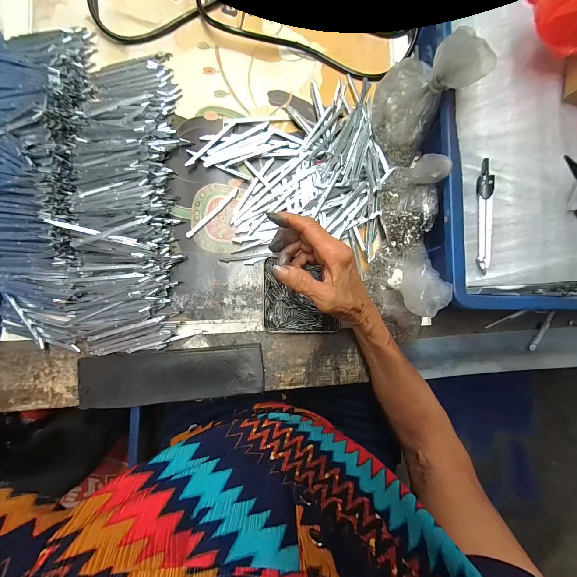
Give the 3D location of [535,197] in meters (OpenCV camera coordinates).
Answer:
(0.245, -0.091, 0.253)

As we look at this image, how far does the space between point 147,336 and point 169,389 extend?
6.8cm

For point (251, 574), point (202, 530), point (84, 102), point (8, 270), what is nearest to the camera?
point (251, 574)

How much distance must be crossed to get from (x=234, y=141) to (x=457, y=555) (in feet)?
1.498

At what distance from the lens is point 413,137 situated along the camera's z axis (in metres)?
0.310

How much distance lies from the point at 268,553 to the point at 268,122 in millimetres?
436

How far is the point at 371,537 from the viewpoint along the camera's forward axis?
0.205m

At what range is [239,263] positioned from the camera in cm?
32.8

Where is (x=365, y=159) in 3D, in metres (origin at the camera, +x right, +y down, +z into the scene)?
(0.099, -0.166, 0.328)

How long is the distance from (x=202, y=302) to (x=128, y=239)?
0.112 m

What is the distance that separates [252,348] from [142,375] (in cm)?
13.4

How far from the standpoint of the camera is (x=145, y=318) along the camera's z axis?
0.306 meters

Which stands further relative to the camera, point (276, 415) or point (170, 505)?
point (276, 415)

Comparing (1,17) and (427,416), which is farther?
(1,17)

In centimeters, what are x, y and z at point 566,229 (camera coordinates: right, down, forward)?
(27.1, -5.7, 24.8)

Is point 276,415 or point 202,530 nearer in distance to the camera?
point 202,530

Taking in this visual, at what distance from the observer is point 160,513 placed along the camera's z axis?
7.57 inches

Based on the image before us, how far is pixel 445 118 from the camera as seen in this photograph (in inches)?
11.06

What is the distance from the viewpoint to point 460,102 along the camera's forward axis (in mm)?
278

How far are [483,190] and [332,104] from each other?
219mm

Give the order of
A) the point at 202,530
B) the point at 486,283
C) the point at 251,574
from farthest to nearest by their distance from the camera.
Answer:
the point at 486,283 → the point at 202,530 → the point at 251,574

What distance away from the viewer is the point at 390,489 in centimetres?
24.6

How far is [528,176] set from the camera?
10.01 inches
